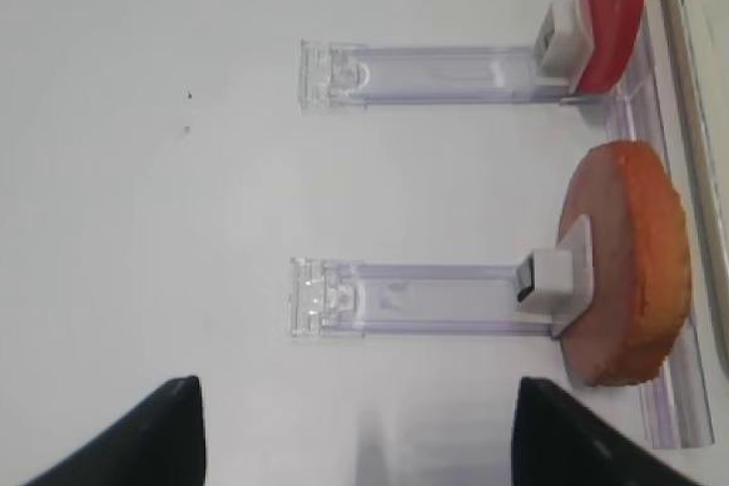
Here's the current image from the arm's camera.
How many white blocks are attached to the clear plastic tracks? Two
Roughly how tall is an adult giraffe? An adult giraffe is usually about 4.5 to 5.5 metres tall.
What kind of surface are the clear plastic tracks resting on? They are resting on a plain, smooth, white surface.
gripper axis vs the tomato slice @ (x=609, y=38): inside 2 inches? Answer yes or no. no
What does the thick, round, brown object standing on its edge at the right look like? It looks like a burger patty, possibly a toy one.
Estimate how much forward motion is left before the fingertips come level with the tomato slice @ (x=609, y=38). 7.4 inches
